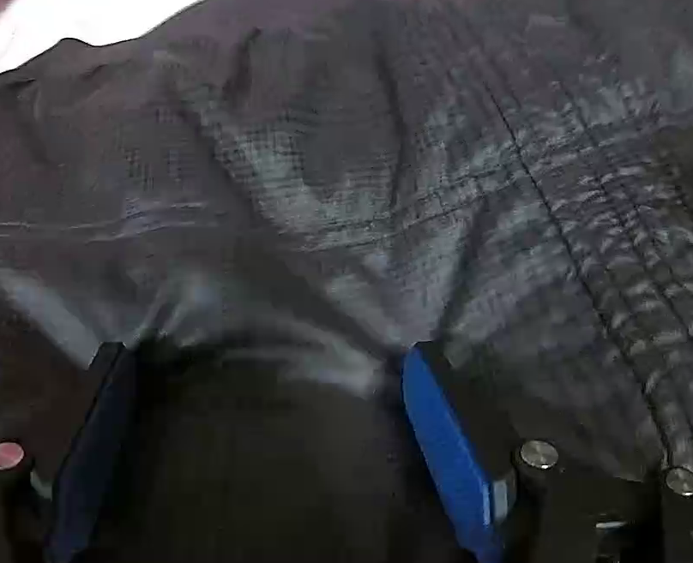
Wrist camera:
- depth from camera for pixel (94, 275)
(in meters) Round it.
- Approximately 0.14 metres
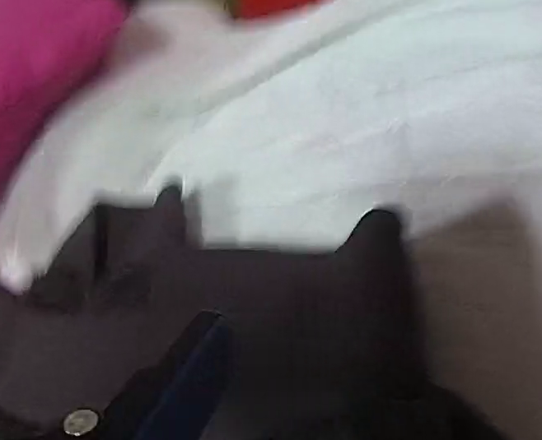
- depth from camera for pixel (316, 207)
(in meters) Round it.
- Approximately 0.27 metres
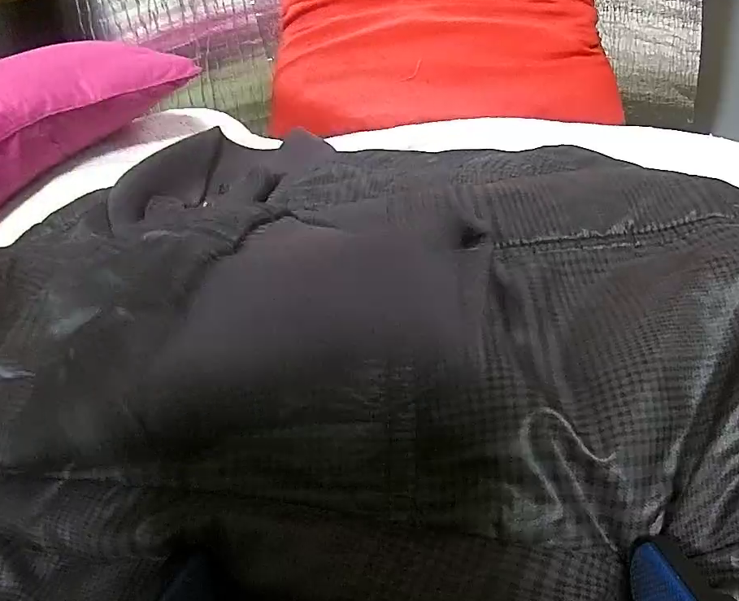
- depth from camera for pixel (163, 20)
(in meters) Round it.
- Approximately 0.66 metres
